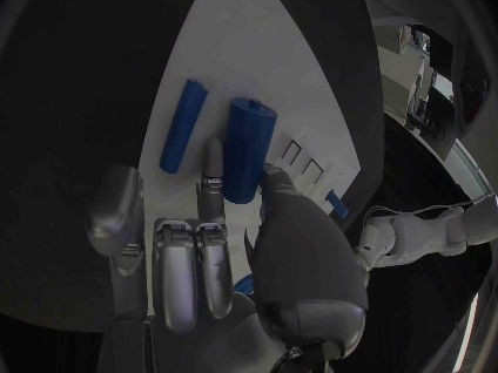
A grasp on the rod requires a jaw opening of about 0.5in.
